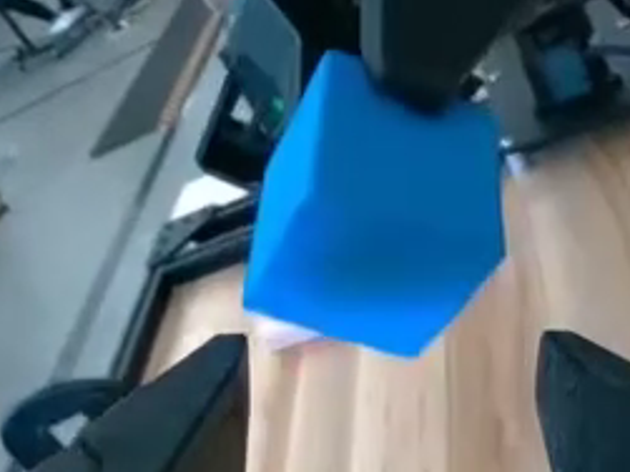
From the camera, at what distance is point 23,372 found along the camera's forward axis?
2.774 metres

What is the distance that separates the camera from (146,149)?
390.2cm

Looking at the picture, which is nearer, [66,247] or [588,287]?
[588,287]

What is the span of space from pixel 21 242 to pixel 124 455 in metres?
3.896

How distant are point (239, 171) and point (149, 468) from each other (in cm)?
17.9

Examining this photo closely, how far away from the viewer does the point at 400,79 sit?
0.118m

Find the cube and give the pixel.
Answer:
(375, 232)

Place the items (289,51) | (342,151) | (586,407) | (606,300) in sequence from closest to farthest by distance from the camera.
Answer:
1. (586,407)
2. (342,151)
3. (289,51)
4. (606,300)

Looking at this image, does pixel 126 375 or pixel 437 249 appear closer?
pixel 437 249

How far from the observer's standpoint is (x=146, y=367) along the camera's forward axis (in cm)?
63.0

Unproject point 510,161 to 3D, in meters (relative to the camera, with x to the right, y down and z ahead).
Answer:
(0.143, -0.054, 0.591)

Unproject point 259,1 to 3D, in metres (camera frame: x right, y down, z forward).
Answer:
(-0.013, -0.054, 0.188)

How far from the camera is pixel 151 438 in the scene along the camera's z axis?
7.4 cm

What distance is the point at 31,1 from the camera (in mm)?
5689

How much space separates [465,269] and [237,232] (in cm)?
60.1

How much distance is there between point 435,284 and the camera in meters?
0.109

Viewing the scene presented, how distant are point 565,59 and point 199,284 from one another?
13.56 inches

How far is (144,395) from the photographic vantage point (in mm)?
85
